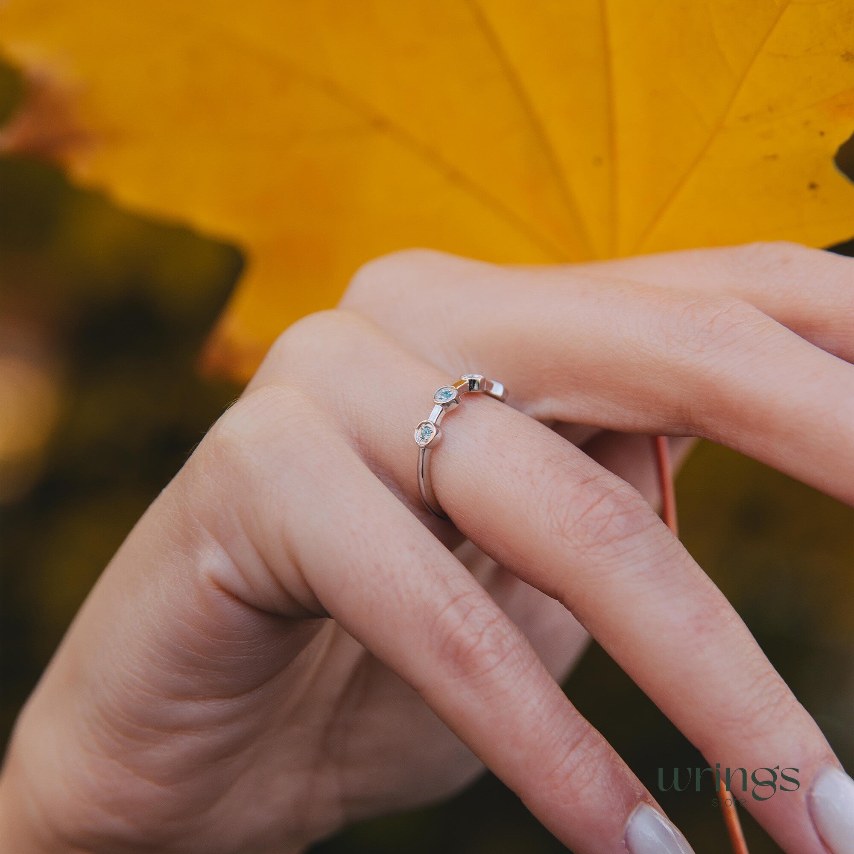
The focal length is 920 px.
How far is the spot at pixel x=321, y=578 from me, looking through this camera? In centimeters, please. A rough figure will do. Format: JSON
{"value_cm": 11}
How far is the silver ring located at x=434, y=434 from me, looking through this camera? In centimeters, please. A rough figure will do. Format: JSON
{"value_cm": 12}
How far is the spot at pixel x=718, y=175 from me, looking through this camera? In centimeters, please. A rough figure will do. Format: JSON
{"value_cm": 13}
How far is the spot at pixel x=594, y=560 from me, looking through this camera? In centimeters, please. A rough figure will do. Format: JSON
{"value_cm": 11}
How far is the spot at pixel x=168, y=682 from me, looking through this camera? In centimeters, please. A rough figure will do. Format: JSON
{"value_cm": 13}
